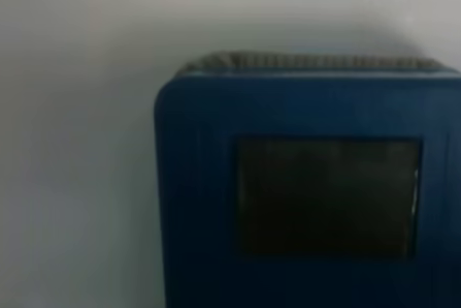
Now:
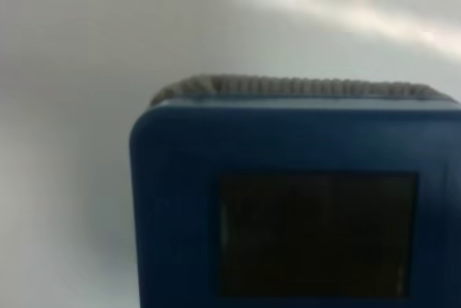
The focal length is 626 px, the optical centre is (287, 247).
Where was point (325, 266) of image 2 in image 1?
moved
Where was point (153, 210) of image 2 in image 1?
moved
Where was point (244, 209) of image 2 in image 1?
moved
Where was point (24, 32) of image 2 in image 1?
out of view
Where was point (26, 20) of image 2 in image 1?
out of view
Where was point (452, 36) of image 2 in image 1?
out of view
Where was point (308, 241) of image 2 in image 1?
moved
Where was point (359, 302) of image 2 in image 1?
moved
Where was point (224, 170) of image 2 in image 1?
moved
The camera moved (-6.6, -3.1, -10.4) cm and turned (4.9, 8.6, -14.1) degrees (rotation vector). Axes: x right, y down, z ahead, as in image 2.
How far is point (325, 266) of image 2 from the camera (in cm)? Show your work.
Match in image 1: it moved, so can't triangulate
Estimated depth ~ 9.9 cm
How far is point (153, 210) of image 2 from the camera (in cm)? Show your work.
Match in image 1: it moved, so can't triangulate
Estimated depth ~ 9.6 cm
